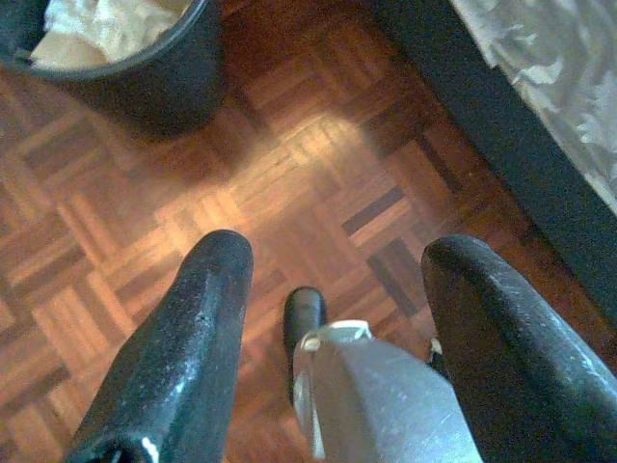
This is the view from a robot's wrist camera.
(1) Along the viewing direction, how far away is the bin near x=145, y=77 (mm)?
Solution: about 408 millimetres
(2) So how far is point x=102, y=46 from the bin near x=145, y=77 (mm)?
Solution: about 168 millimetres
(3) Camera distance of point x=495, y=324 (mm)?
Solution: about 68 millimetres
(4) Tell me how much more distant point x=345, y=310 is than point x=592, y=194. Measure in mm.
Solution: about 160 millimetres
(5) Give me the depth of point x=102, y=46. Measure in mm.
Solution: about 514 millimetres
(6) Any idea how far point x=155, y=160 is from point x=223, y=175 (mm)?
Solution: about 118 millimetres
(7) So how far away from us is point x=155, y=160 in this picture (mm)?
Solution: about 667 millimetres
